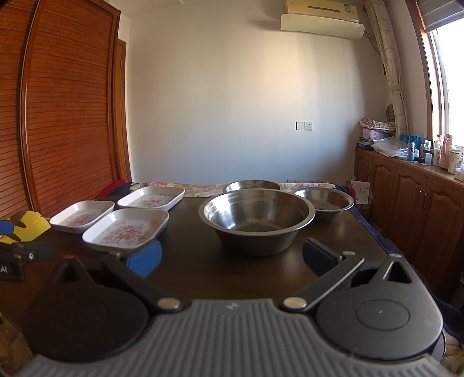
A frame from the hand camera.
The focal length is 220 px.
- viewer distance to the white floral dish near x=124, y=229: 37 cm
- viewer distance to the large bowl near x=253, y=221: 37 cm
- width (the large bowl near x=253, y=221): 14 cm
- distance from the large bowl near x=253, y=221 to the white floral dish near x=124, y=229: 25 cm
